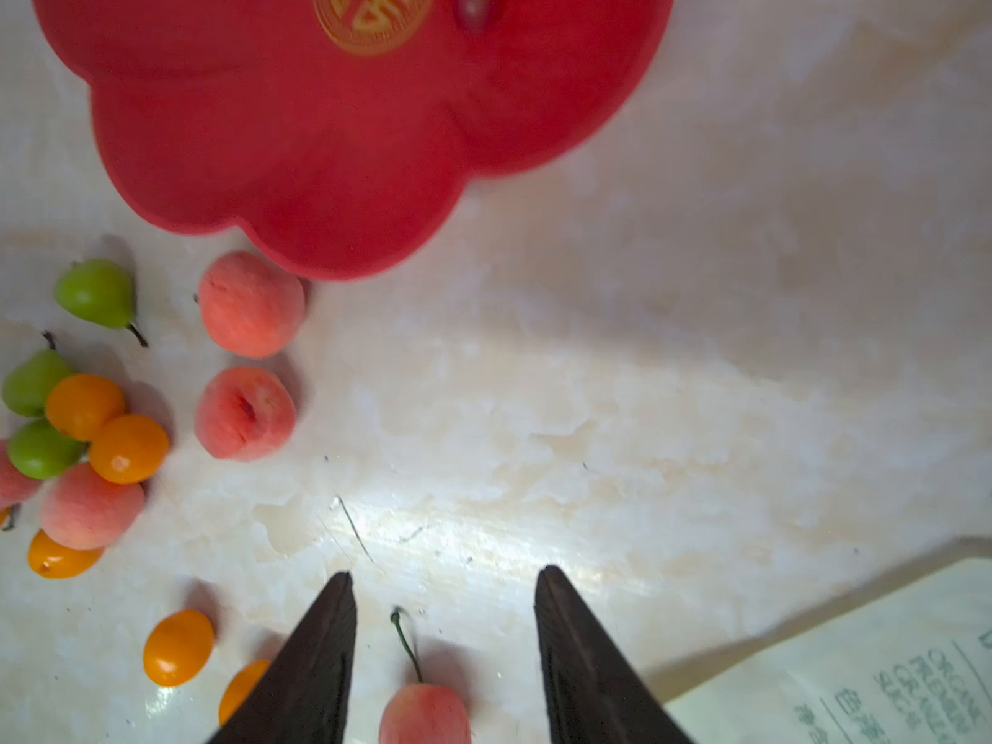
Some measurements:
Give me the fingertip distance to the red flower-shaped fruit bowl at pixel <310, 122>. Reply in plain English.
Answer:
Straight-line range from the fingertips to the red flower-shaped fruit bowl at pixel <310, 122>: 193 millimeters.
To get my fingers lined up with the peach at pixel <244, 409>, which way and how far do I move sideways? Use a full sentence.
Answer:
With respect to the gripper tips, the lateral displacement of the peach at pixel <244, 409> is 84 millimeters left.
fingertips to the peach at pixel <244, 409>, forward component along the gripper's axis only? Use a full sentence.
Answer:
The approach depth from the fingertips to the peach at pixel <244, 409> is about 89 millimeters.
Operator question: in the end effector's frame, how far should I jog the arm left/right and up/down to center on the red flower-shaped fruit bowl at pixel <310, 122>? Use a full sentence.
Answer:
The alignment correction needed for the red flower-shaped fruit bowl at pixel <310, 122> in the tool frame is 61 millimeters left and 90 millimeters up.
